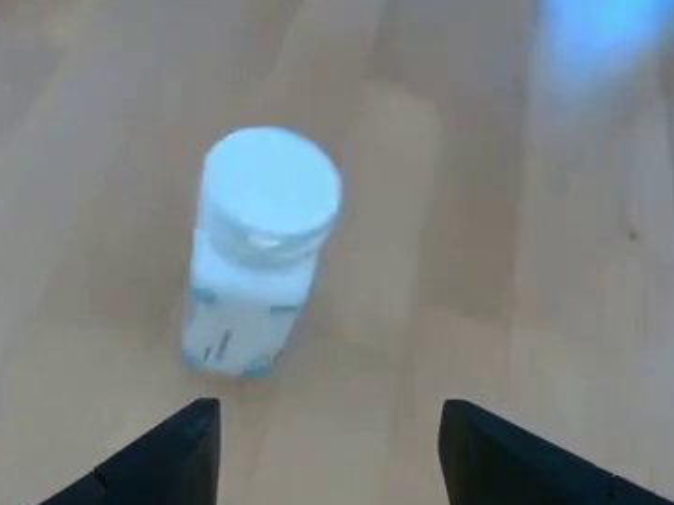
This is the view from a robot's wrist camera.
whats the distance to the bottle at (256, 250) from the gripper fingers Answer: Roughly 68 millimeters.
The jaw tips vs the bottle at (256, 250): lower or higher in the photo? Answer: Lower.
